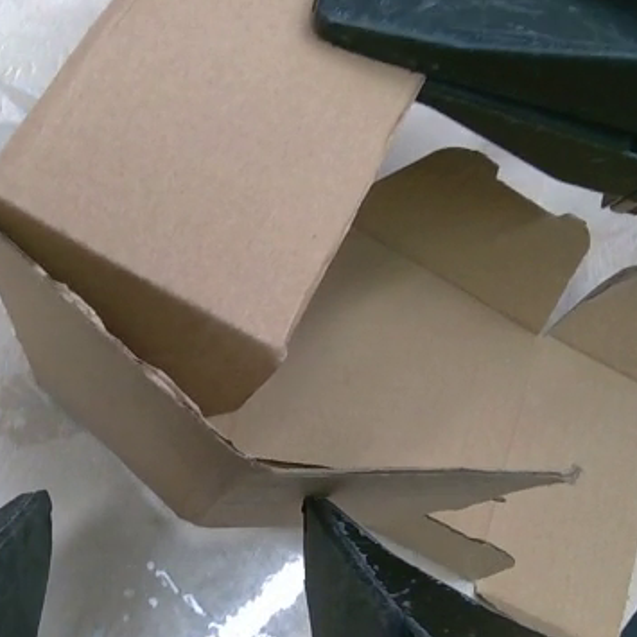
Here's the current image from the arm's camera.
Q: side-to-side offset of the box at (280, 329) from fingertips
A: 0.8 inches right.
